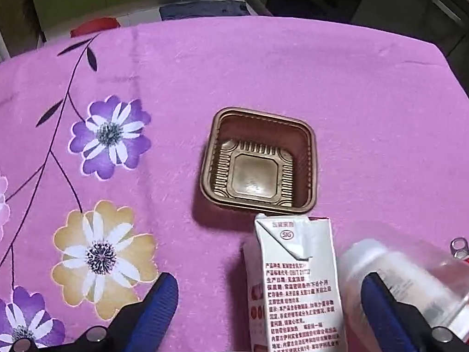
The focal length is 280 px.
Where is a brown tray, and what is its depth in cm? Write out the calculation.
Pixel: (259, 163)
Edge pixels: (205, 153), (316, 171)
Apparent size = √((316 - 205)² + (171 - 153)²) = 112 px
Real size ≈ 7.1 cm
Depth = focal length · real size / apparent size = 280 · 7.1 / 112 = 17.8 cm
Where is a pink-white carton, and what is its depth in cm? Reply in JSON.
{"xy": [295, 311], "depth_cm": 11.9}
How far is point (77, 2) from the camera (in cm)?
96.2
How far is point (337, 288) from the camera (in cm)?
12.6
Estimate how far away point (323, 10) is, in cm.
101.8
